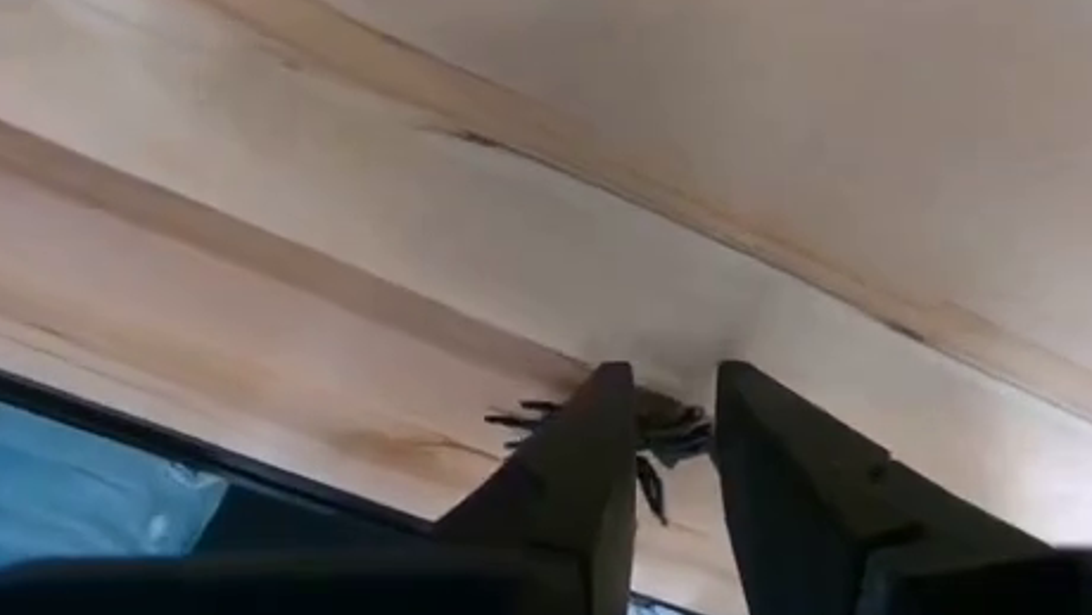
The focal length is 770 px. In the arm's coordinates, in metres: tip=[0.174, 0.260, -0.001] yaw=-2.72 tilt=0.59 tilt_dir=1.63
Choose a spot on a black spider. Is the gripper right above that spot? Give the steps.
Black spider: at (663, 435)
Going straight down, the gripper lands at: (693, 366)
Gap right in the picture ≈ -0.003 m
Gap up in the picture ≈ -0.022 m
Picture right, in the arm's axes = (cos(yaw), sin(yaw)) = (cos(-2.72), sin(-2.72)) = (-0.912, -0.409)
Picture up, in the arm's axes = (-sin(yaw), cos(yaw)) = (0.409, -0.912)
Move = gap right × picture right + gap up × picture up = -0.003 × (-0.912, -0.409) + (-0.022) × (0.409, -0.912) = (-0.006, 0.021) m
Target = tip + move = (0.174, 0.260) + (-0.006, 0.021) = (0.168, 0.281) m
Length of the move = √((-0.006)² + 0.021²) = 0.022 m
Lined up (within 0.02 m)? 0.022 ≥ 0.02, so no
